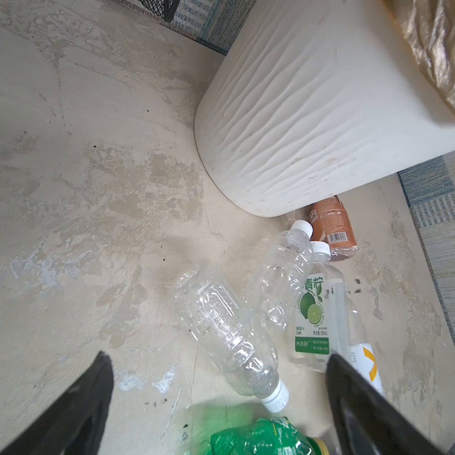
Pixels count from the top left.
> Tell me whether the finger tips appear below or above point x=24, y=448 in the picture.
above
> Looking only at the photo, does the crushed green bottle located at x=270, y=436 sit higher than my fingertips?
no
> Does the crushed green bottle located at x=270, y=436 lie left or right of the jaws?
right
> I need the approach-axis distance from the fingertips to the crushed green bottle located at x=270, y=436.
7.8 cm
